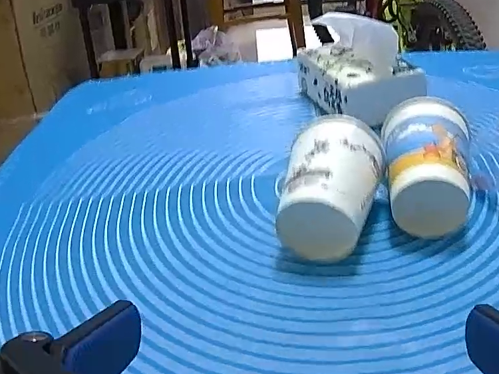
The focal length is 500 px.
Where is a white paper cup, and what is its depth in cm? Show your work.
Location: (336, 158)
Endpoints: (285, 177), (373, 199)
Apparent span = √((373 - 285)² + (199 - 177)²) = 91 px
Real span ≈ 5.5 cm
Depth = focal length × real span / apparent span = 500 × 5.5 / 91 = 30.2 cm
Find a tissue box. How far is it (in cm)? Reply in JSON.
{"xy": [336, 80], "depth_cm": 46.0}
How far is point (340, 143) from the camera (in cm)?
31.8
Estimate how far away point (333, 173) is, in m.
0.298
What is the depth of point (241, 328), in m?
0.266
